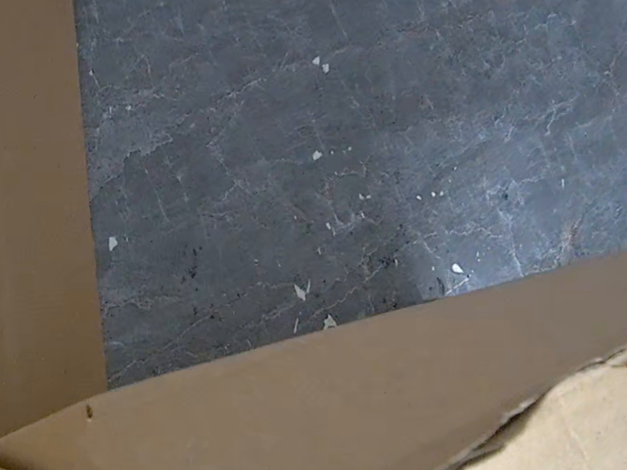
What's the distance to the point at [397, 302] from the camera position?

Along the camera's viewing axis, the point at [397, 302] is 39.1 centimetres out.

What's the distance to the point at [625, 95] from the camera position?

Along the camera's viewing axis, the point at [625, 95] is 59.4 centimetres out.

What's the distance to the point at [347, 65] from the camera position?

Along the camera's viewing axis, the point at [347, 65] is 39.6 centimetres out.

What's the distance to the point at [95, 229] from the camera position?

Along the camera's viewing axis, the point at [95, 229] is 27.4 centimetres out.

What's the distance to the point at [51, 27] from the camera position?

Along the camera's viewing axis, the point at [51, 27] is 27.4 centimetres out.

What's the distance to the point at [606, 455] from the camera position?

Along the camera's viewing axis, the point at [606, 455] is 18.0 centimetres out.

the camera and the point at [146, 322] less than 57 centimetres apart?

yes

